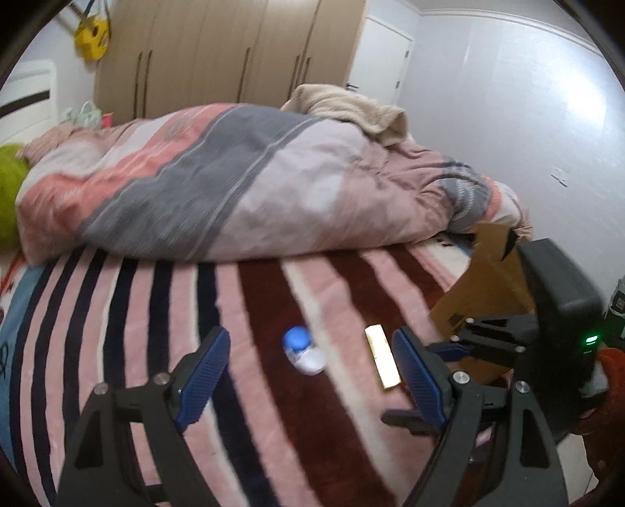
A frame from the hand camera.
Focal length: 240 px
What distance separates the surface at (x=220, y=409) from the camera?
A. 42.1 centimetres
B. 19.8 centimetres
B
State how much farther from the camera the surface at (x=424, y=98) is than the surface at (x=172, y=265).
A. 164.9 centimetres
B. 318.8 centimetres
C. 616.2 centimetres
A
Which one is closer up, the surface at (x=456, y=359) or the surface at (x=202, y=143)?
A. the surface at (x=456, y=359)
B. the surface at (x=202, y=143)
A
